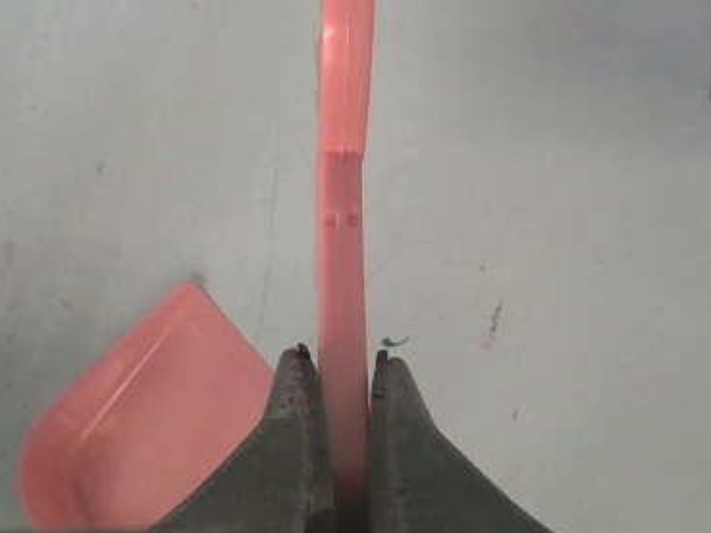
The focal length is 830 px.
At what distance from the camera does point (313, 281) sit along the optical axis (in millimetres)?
393

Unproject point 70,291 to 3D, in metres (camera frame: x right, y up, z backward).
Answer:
(-0.152, -0.013, -0.445)

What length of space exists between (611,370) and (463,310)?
0.221ft

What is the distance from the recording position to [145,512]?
1.278ft

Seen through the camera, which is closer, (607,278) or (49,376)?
(607,278)

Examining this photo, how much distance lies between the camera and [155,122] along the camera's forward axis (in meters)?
0.458

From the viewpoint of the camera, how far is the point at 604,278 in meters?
0.344

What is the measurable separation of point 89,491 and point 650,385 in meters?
0.266

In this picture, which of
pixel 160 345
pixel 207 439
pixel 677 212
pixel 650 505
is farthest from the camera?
pixel 160 345

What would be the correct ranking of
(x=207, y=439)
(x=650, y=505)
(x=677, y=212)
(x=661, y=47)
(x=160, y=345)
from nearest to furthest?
(x=650, y=505) → (x=677, y=212) → (x=661, y=47) → (x=207, y=439) → (x=160, y=345)

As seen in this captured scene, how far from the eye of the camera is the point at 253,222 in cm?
41.6

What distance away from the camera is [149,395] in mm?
407

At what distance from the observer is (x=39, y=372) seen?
43.7cm

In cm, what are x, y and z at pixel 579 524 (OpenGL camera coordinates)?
(8.7, -10.0, -32.0)

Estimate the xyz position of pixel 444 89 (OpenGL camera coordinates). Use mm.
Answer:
(42, 84, -397)

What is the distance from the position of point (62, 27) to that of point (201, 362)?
24.2 cm

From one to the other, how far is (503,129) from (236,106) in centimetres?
14.5

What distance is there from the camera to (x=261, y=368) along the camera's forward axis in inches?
15.30

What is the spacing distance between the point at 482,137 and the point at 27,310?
0.260m

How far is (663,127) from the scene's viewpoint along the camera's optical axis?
35.2 centimetres

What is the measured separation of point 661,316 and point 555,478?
0.077 meters

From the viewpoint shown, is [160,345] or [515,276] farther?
[160,345]

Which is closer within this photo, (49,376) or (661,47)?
(661,47)
